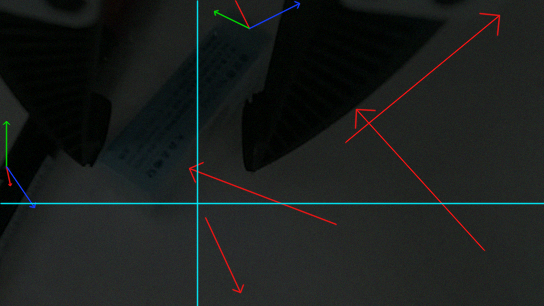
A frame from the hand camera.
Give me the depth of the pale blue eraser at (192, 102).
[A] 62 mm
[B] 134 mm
[B]
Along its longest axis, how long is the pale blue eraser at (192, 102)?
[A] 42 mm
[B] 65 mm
[B]
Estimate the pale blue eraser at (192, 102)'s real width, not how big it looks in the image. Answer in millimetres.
19 mm
